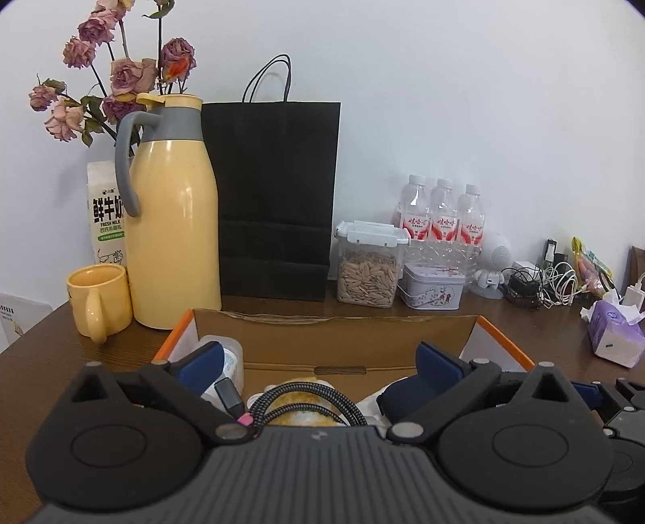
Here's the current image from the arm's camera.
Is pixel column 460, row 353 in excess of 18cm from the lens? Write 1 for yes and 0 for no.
1
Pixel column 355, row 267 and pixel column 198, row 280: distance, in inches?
9.6in.
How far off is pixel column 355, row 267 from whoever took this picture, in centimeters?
48.7cm.
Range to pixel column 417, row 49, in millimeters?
482mm.
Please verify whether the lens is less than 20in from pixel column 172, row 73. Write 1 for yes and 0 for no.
1
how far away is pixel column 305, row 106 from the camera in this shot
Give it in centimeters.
42.2cm.
